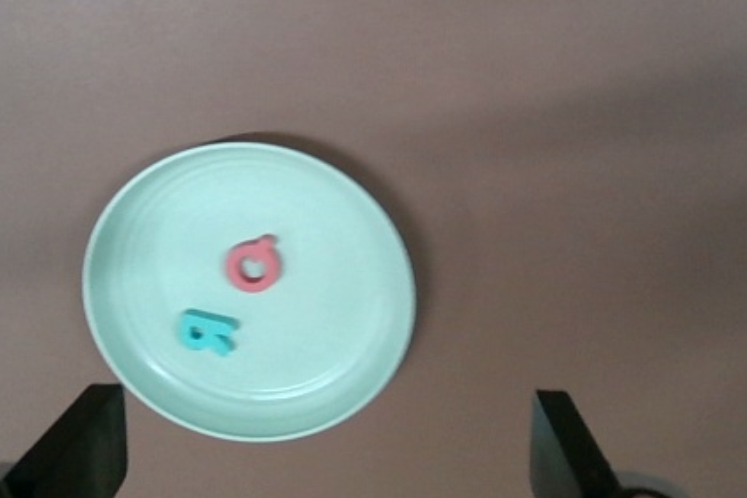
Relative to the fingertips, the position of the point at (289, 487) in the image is lower.
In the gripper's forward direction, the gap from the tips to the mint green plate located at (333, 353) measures 27 centimetres.
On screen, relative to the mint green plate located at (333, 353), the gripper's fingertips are lower.
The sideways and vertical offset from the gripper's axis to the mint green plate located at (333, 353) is 2 centimetres to the left and 8 centimetres down.
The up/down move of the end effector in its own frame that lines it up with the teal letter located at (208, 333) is 7 centimetres down.
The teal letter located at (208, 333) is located 29 centimetres from the end effector's fingertips.
